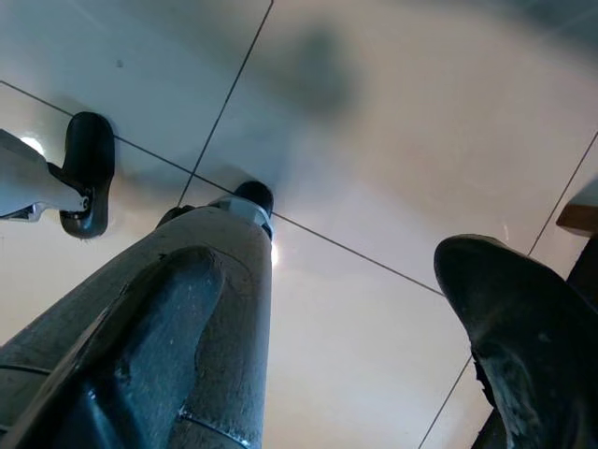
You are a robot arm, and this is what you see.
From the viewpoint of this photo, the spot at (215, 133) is 23.0 inches away.
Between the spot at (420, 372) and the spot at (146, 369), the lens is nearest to the spot at (146, 369).
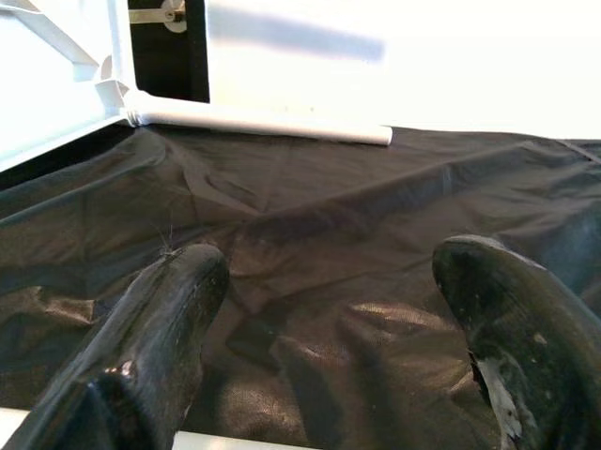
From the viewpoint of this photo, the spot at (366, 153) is 19.6 inches away.
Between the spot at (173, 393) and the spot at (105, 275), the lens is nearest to the spot at (173, 393).
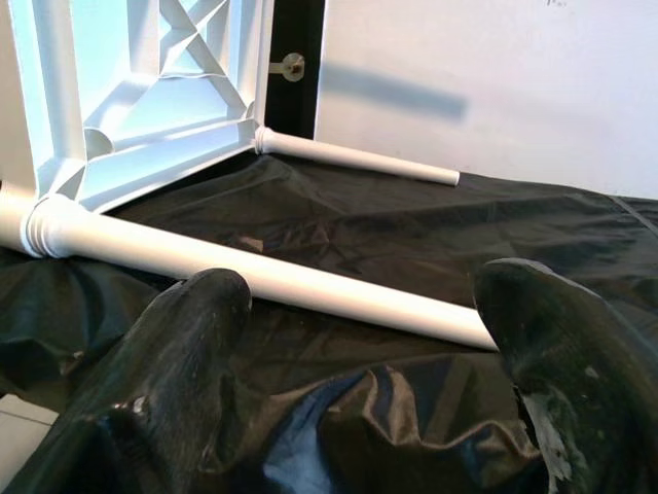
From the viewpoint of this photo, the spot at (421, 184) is 28.2 inches away.
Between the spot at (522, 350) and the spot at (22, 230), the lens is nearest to the spot at (522, 350).
